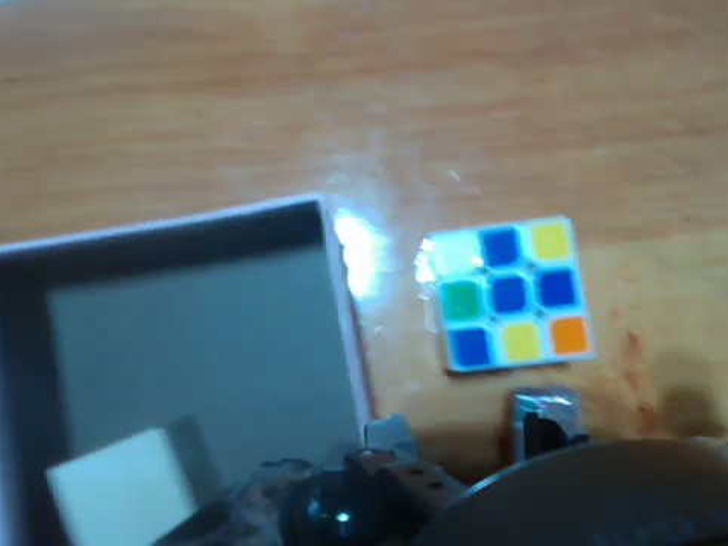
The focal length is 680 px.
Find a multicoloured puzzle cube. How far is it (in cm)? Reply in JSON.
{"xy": [514, 319], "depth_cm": 26.6}
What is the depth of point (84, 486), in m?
0.273
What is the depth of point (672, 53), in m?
0.329
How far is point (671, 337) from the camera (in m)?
0.319
